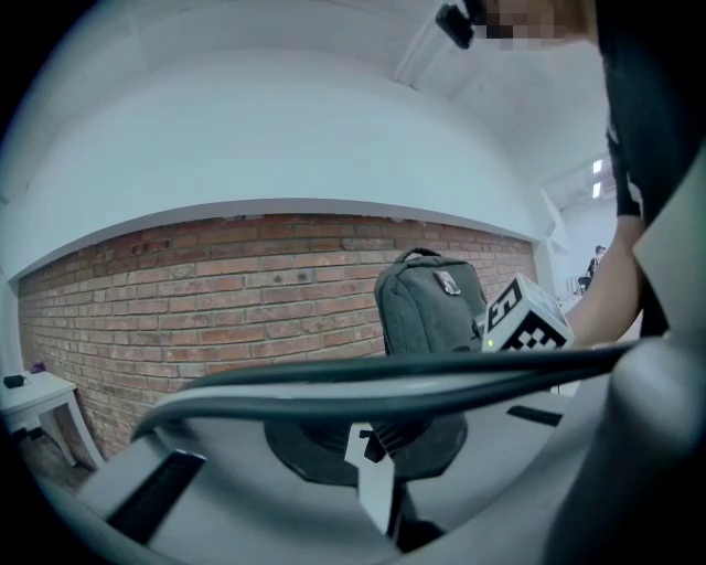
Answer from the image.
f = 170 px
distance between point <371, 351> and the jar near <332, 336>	Not in this picture
depth at the backpack	0.287m
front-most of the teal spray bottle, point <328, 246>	Not found
